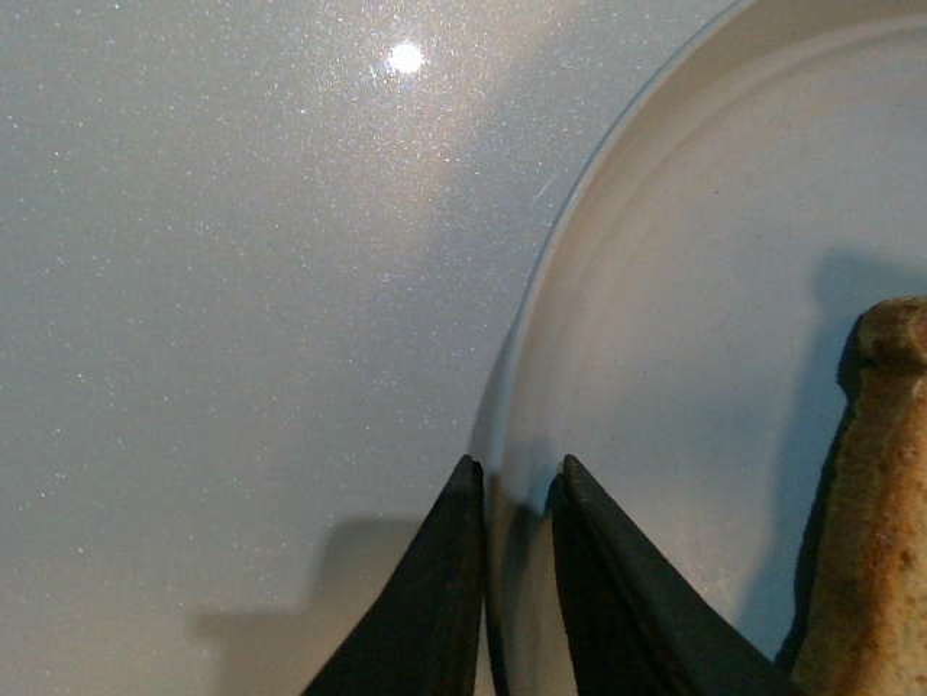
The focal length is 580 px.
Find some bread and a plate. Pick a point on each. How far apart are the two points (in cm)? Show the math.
Bread: pixel (863, 645), depth ≈ 9.0 cm
Plate: pixel (748, 209), depth ≈ 10.6 cm
Gap across the image ≈ 7.3 cm
Depth gap = 10.6 - 9.0 = 1.6 cm
Total distance = sqrt(gap across the image^2 + depth gap^2) = sqrt(7.3^2 + 1.6^2) = 7.5 cm
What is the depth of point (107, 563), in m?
0.10
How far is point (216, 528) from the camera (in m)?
0.10
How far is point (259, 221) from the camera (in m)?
0.10
